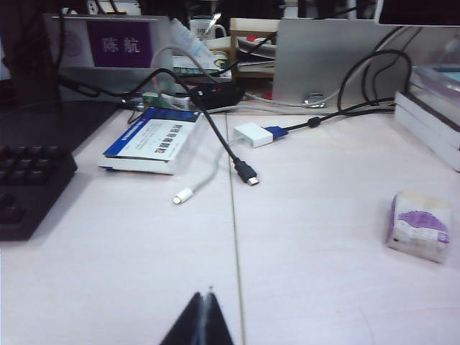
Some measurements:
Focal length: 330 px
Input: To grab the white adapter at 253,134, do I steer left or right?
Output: right
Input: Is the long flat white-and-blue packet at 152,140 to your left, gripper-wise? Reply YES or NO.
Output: YES
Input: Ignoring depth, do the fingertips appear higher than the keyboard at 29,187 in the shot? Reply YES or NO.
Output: NO
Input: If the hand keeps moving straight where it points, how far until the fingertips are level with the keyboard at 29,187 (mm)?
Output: 228 millimetres
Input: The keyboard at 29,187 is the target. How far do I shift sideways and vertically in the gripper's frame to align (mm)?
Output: left: 211 millimetres, down: 101 millimetres
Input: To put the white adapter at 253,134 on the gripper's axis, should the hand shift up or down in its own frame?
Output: down
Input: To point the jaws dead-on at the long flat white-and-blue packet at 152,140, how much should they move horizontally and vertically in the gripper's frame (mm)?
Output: left: 114 millimetres, down: 105 millimetres
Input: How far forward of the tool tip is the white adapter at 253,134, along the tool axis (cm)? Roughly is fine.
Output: 42 centimetres
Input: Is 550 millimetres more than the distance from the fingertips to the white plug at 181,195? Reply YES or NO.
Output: YES
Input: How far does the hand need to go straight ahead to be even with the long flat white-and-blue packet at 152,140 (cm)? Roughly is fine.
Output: 36 centimetres
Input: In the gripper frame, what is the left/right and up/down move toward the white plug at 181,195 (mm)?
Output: left: 57 millimetres, down: 127 millimetres
